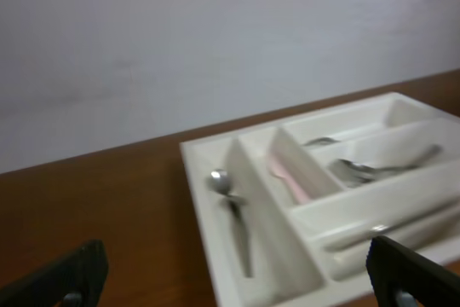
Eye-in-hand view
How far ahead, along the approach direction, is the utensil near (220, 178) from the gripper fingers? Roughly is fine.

12 inches.

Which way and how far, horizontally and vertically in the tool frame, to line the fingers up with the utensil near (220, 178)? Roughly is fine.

Move 1 inch left and 6 inches down.

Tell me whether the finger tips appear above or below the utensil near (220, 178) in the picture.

In the picture, the finger tips are below the utensil near (220, 178).

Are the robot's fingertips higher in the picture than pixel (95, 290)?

Yes.

